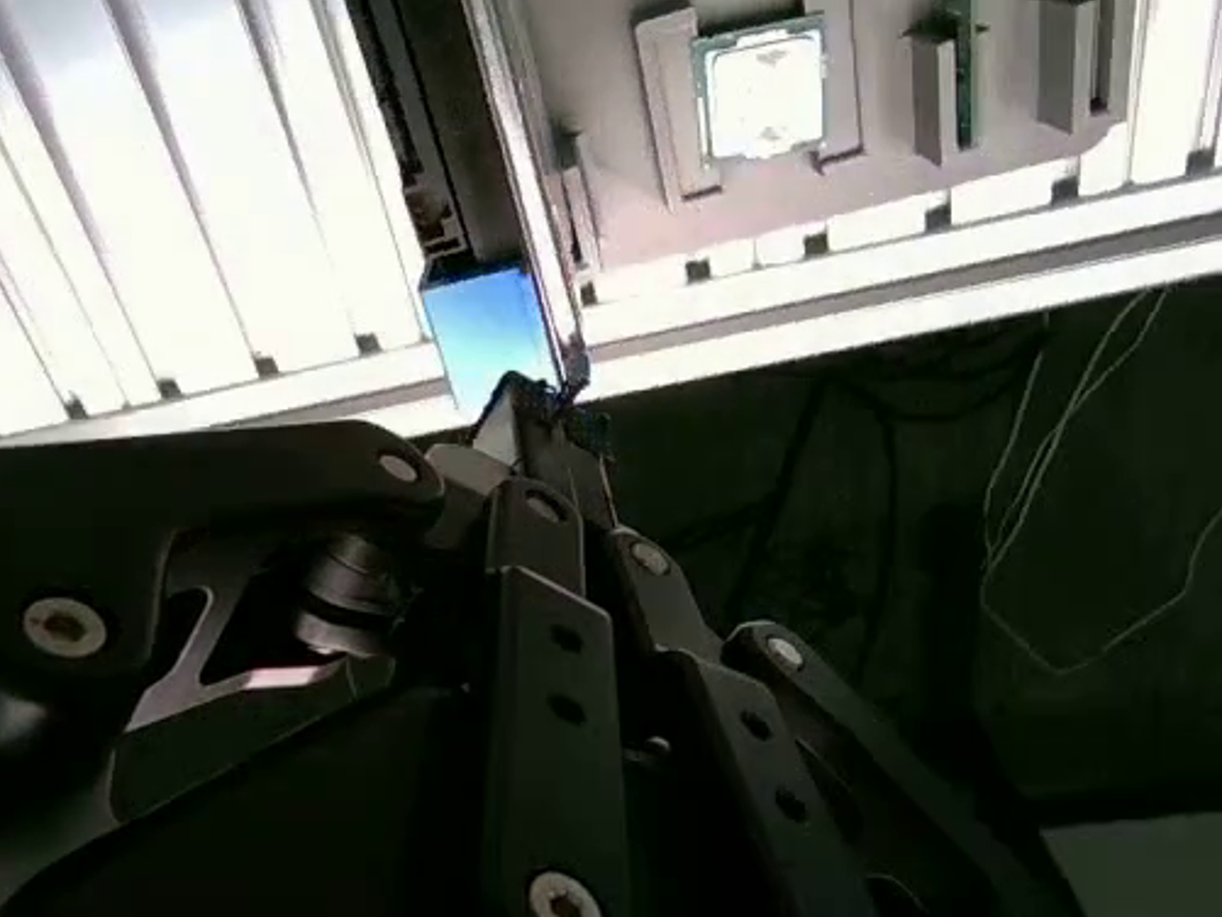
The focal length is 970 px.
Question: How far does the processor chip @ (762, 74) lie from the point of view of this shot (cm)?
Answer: 27.6 cm

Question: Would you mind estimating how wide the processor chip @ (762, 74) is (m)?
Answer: 0.035 m

